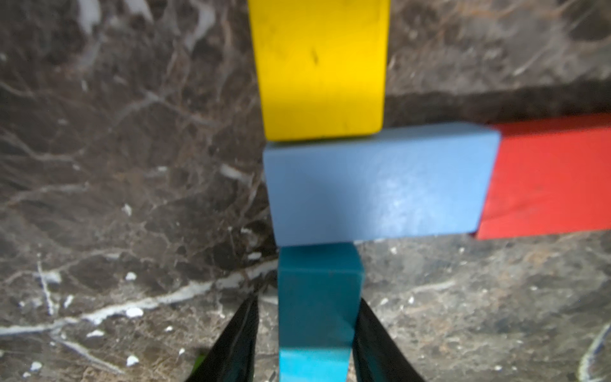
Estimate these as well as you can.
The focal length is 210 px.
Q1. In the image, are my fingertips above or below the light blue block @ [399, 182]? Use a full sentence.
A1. In the image, the fingertips are below the light blue block @ [399, 182].

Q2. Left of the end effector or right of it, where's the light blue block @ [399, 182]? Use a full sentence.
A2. To grasp the light blue block @ [399, 182], the jaws have to slide right.

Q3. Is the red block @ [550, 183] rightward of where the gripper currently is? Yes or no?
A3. yes

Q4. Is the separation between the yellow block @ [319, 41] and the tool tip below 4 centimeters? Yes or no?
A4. no

